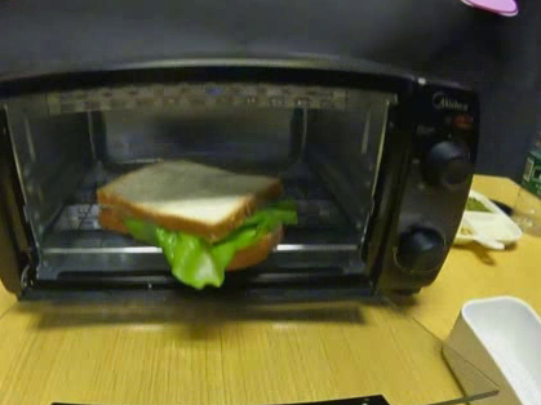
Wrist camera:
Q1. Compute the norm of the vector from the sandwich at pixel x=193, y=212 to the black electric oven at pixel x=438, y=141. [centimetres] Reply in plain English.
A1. The real-world distance between the sandwich at pixel x=193, y=212 and the black electric oven at pixel x=438, y=141 is approximately 15.7 centimetres.

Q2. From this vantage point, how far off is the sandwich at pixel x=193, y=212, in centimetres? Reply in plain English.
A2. The sandwich at pixel x=193, y=212 sits 24.3 centimetres from the camera.

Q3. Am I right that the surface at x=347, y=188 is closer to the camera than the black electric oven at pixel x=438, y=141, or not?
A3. No

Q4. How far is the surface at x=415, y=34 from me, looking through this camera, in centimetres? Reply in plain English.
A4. The z-distance from the camera to the surface at x=415, y=34 is 61.2 centimetres.

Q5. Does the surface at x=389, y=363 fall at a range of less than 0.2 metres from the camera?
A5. No

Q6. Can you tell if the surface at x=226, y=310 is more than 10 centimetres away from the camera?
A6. Yes

